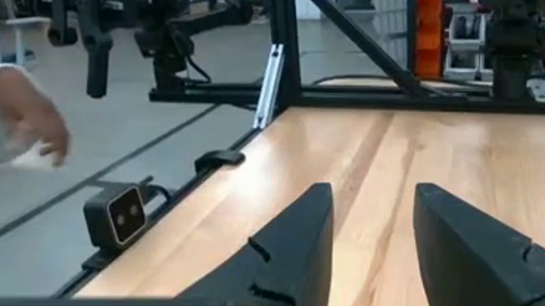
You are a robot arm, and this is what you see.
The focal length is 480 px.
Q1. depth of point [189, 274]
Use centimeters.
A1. 40.2 cm

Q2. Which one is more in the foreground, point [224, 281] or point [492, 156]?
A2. point [224, 281]

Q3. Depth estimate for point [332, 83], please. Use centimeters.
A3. 88.4 cm

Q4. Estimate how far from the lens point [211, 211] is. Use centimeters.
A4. 49.9 cm

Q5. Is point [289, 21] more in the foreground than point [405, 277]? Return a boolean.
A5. false

